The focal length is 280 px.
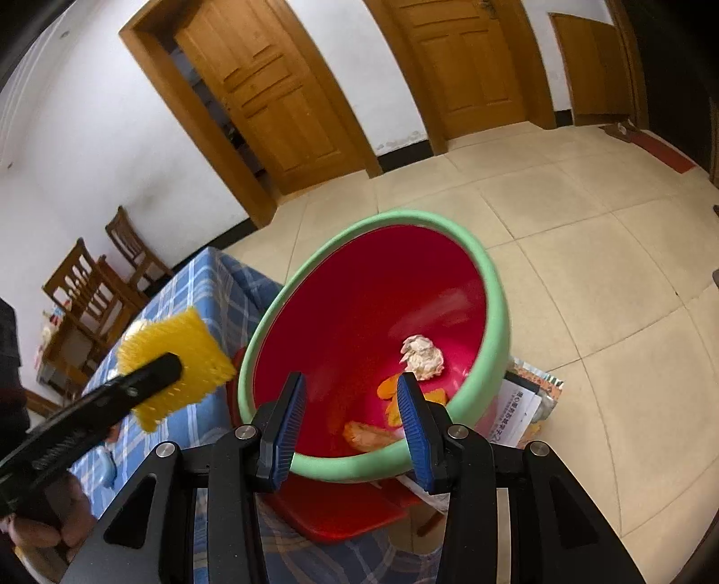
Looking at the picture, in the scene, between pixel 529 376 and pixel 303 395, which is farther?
pixel 529 376

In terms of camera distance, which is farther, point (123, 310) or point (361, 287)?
point (123, 310)

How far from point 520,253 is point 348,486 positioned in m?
0.889

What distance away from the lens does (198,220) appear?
1837 mm

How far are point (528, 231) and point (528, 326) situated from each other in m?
0.418

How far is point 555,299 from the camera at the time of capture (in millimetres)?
659

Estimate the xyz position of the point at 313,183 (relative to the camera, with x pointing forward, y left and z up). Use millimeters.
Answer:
(1977, 308, 955)

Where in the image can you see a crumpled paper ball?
[422,356]

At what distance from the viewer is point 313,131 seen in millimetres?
1637

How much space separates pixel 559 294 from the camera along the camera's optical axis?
0.662m

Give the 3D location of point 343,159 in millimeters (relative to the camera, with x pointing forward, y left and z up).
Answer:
(1772, 70, 1047)

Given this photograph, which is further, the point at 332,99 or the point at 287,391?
the point at 332,99

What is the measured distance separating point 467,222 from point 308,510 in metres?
1.107

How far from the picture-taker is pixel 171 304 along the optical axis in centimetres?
37.6

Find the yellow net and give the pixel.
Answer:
[193, 341]

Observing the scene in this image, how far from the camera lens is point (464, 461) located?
63 millimetres

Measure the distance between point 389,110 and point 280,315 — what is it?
61.77 inches

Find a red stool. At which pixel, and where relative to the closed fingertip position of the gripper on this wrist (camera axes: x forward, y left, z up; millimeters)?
(332, 507), offset (83, 21, -153)

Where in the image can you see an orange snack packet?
(369, 435)

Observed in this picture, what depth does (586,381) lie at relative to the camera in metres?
0.486

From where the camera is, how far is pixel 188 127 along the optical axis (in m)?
1.280
